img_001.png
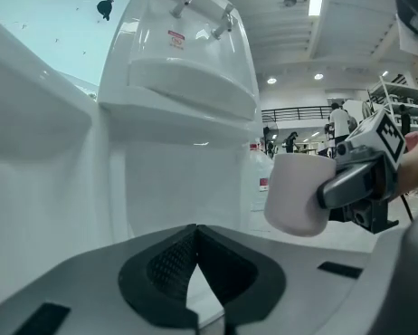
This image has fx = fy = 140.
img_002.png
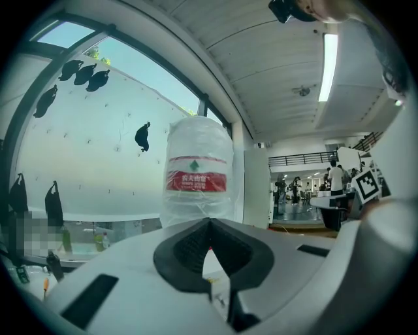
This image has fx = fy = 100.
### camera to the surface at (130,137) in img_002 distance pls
That's 27.1 inches.

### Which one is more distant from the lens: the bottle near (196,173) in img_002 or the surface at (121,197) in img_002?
Looks like the surface at (121,197) in img_002.

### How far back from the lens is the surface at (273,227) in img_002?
About 80.6 inches from the camera.

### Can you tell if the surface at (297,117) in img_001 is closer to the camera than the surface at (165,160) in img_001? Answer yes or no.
No

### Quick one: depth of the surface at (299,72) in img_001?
It's about 186.3 inches away.

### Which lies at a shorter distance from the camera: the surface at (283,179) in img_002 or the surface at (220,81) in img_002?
Going with the surface at (220,81) in img_002.

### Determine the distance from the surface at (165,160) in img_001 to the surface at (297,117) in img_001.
That's roughly 358.6 inches.

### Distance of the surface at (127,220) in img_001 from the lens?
Somewhere near 6.3 inches.

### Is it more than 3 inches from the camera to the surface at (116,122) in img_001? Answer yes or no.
Yes

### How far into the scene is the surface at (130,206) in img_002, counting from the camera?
Roughly 25.5 inches from the viewpoint.

